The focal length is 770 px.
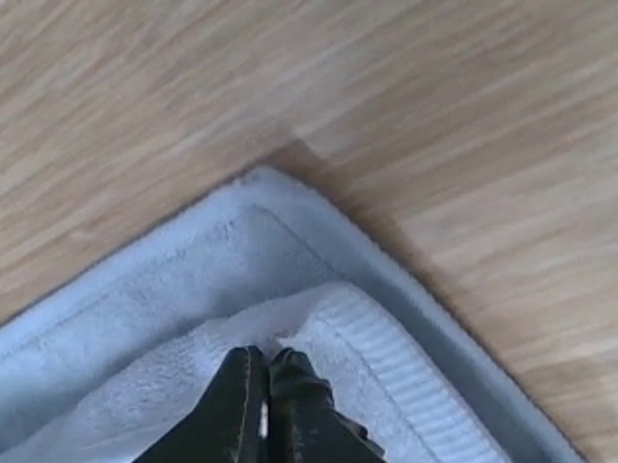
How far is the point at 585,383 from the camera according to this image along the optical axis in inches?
6.46

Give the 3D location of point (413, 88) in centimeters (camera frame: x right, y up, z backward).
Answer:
(1.8, 2.5, -13.5)

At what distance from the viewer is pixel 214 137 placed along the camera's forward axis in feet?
0.507

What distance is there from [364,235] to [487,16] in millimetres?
51

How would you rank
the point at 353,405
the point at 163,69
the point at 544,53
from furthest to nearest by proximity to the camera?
the point at 353,405
the point at 163,69
the point at 544,53

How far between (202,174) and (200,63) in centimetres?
2.5

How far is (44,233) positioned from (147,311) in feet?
0.105

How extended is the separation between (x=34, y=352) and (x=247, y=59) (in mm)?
120

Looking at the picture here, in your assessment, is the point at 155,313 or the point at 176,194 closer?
the point at 176,194

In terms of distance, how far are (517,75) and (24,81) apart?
0.099m

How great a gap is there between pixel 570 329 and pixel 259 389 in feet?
0.235

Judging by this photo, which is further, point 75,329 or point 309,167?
point 75,329

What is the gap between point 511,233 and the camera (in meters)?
0.147

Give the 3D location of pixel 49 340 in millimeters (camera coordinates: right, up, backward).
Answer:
(-72, -31, -210)

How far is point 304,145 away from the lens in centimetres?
14.9

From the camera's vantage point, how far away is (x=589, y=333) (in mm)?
156

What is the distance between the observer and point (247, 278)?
173 mm

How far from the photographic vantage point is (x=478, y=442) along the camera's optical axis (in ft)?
0.554

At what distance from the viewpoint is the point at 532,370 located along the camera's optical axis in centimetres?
16.6

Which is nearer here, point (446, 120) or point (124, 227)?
point (446, 120)

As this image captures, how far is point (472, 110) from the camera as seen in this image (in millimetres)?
135

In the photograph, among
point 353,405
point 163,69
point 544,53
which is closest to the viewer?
point 544,53

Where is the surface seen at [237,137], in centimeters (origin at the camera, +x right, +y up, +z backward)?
(-1.4, 1.8, -15.3)
